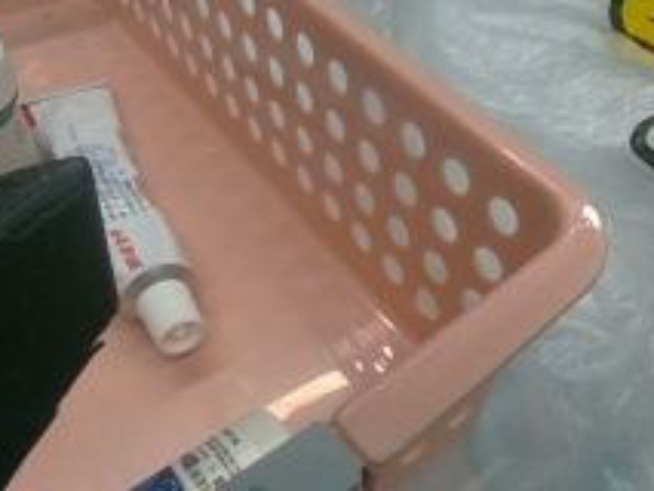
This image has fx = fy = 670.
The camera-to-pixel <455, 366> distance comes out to ten centimetres.
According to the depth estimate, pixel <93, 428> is nineteen centimetres from the camera.
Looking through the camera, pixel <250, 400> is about nineteen centimetres away.
